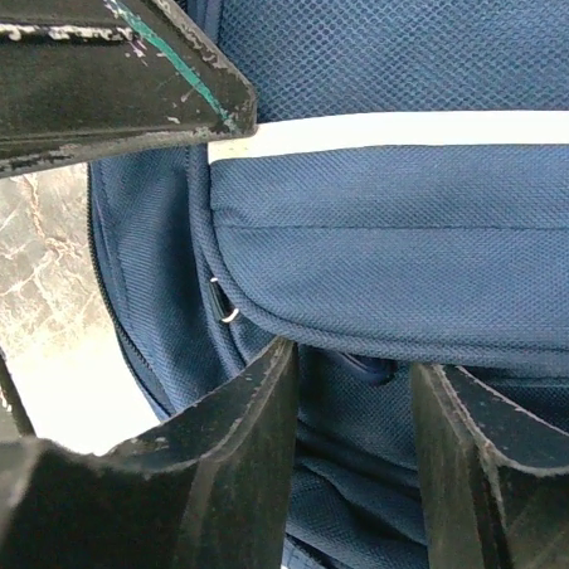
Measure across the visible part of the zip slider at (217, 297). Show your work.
Real span ≈ 1.2 cm
Edge pixels: (208, 284), (233, 320)
Span in pixels = √((233 − 208)² + (320 − 284)²) = 44 px
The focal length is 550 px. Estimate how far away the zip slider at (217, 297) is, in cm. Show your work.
Distance = focal length × real span ÷ span in pixels = 550 × 1.2 ÷ 44 = 15.0 cm
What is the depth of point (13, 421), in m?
0.222
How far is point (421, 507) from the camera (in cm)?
14.2
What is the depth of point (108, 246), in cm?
16.3
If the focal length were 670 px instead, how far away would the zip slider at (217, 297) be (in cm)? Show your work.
Distance = focal length × real span ÷ span in pixels = 670 × 1.2 ÷ 44 = 18.3 cm
